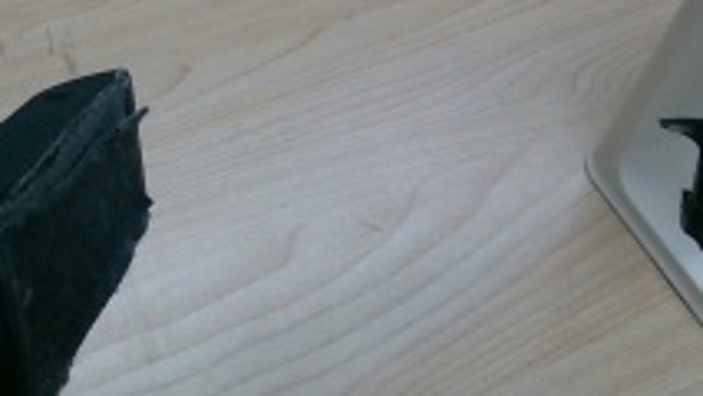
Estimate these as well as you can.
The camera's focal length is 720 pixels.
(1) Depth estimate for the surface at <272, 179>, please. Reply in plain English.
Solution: It's roughly 29.3 centimetres from the lens.
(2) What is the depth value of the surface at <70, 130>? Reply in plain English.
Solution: That's 8.7 centimetres.
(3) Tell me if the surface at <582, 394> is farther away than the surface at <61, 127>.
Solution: Yes
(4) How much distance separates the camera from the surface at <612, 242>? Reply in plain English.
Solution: Estimated at 28.6 centimetres.
